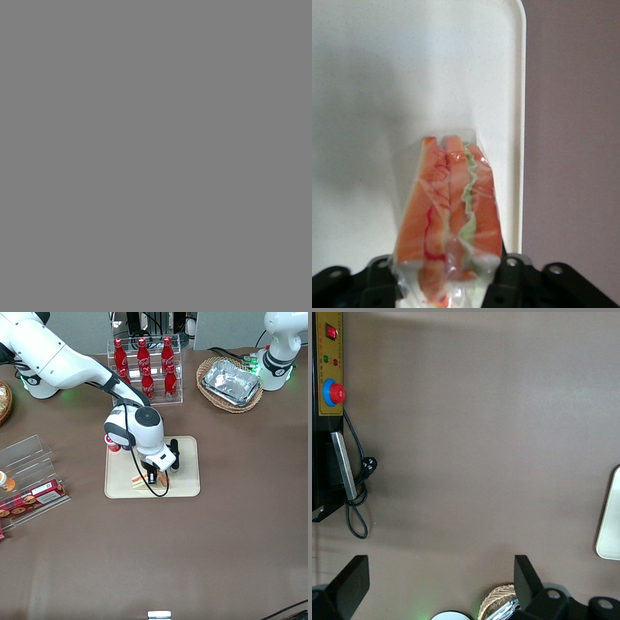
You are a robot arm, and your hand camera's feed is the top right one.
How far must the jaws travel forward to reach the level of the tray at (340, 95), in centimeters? ~3.9 cm.
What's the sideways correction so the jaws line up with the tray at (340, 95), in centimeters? 8.7 cm left.
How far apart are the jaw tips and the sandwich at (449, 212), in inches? ~1.0 in.
